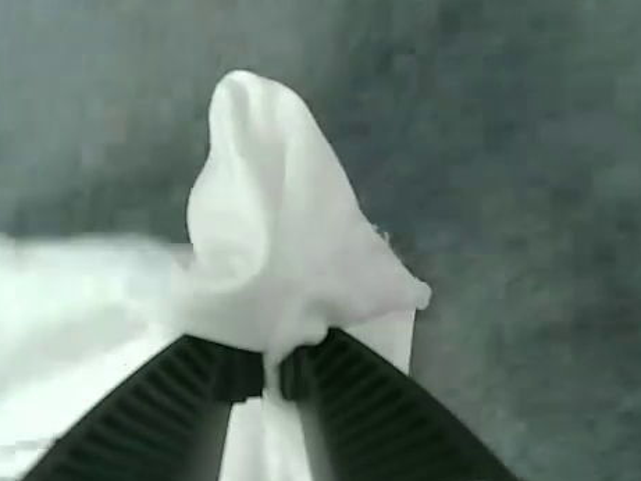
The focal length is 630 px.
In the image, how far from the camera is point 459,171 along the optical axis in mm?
245

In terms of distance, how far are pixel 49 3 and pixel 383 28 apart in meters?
0.146

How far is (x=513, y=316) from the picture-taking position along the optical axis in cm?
24.5

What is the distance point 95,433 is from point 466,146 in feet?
0.616

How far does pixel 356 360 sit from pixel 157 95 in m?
0.186

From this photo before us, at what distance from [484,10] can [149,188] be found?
0.504 ft

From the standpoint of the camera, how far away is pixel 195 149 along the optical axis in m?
0.262

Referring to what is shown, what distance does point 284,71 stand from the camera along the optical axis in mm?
254

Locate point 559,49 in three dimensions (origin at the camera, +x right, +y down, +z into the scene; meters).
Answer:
(0.090, -0.072, 0.237)

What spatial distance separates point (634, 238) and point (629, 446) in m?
0.077

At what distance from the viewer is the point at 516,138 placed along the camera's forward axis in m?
0.241

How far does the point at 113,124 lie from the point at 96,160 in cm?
1.7

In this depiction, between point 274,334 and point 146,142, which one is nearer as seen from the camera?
point 274,334

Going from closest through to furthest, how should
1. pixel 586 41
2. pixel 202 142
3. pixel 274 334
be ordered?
pixel 274 334, pixel 586 41, pixel 202 142

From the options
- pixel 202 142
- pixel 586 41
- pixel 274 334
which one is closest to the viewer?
pixel 274 334

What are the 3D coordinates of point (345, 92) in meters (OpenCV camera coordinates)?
(0.010, -0.060, 0.251)

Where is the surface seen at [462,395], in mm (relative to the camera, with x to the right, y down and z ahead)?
(55, 60, 249)

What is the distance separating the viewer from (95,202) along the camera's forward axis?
10.62 inches

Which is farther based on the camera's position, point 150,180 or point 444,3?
point 150,180

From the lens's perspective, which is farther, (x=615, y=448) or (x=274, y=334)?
(x=615, y=448)

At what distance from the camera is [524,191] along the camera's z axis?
24.2 centimetres

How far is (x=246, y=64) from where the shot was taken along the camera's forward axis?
25.6cm

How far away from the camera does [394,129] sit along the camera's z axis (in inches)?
9.78
